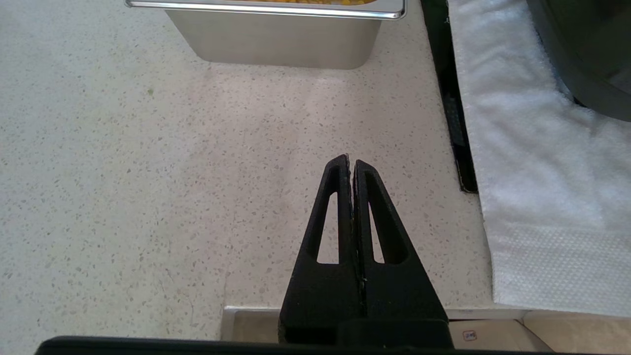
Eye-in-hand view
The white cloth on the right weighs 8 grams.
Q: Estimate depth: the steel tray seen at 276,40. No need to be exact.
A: 33 cm.
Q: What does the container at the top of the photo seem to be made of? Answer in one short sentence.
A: It seems to be made of shiny metal, probably stainless steel.
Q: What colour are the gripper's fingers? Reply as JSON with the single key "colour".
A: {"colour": "black"}
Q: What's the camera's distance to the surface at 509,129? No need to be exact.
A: 32 cm.
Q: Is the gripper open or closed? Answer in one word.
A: Closed
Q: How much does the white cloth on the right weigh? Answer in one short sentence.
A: The white cloth on the right weighs 8 grams.
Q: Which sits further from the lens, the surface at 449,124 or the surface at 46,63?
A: The surface at 46,63.
